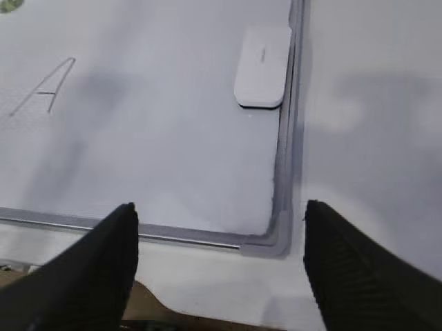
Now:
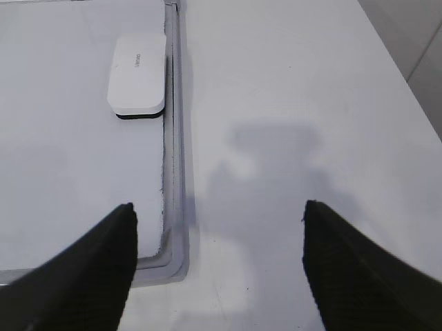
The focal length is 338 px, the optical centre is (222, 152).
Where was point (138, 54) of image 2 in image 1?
[263, 49]
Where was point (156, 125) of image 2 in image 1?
[273, 117]
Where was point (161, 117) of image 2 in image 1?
[278, 110]
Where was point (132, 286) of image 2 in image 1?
[243, 255]
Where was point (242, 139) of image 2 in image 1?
[353, 139]
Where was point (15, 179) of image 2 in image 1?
[159, 152]
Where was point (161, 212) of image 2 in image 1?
[271, 199]
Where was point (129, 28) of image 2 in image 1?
[256, 16]
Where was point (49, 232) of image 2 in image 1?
[183, 199]
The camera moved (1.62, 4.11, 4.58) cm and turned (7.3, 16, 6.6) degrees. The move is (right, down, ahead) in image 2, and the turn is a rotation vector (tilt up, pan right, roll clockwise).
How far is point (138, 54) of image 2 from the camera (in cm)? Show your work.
Same point in image 1: (263, 49)
Lens distortion: small
Without the rotation = (263, 49) rotated by (-7.3, -16, -6.6) degrees = (159, 95)
Shift in y = 95 − 54 = 41 px
Pixels from centre = 95 − 152 = -57 px
Depth = (focal length × move down − pixels from centre × move ahead) / shift = (338 × 4.11 − (-57) × 4.58) / 41 = (1389.18 − (-261.06)) / 41 = 1650.24 / 41 = 40.2 cm
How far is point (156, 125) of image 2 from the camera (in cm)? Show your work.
Same point in image 1: (273, 117)
Lens distortion: small
Without the rotation = (273, 117) rotated by (-7.3, -16, -6.6) degrees = (176, 160)
Shift in y = 160 − 125 = 35 px
Pixels from centre = 160 − 152 = 8 px
Depth = (focal length × move down − pixels from centre × move ahead) / shift = (338 × 4.11 − 8 × 4.58) / 35 = (1389.18 − 36.64) / 35 = 1352.54 / 35 = 38.6 cm
